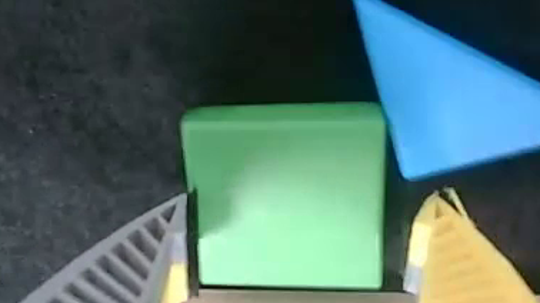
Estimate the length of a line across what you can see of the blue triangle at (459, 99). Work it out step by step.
Actual size ≈ 2.4 cm
Endpoints: (419, 177), (483, 53)
Apparent size = √((483 − 419)² + (177 − 53)²) = 140 px
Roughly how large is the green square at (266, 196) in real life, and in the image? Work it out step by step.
Actual size ≈ 3.3 cm
Endpoints: (196, 196), (383, 196)
Apparent size = 383 − 196 = 187 px
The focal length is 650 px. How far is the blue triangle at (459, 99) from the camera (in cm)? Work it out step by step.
Depth = focal length × actual size ÷ apparent size = 650 × 2.4 ÷ 140 = 11.1 cm
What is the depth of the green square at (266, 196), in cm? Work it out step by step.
Depth = focal length × actual size ÷ apparent size = 650 × 3.3 ÷ 187 = 11.5 cm
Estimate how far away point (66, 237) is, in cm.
13.8
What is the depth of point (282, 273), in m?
0.121
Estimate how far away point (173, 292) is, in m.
0.110
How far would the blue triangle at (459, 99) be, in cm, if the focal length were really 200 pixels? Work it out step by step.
Depth = focal length × actual size ÷ apparent size = 200 × 2.4 ÷ 140 = 3.4 cm
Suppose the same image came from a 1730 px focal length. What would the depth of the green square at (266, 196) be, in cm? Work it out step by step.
Depth = focal length × actual size ÷ apparent size = 1730 × 3.3 ÷ 187 = 30.5 cm
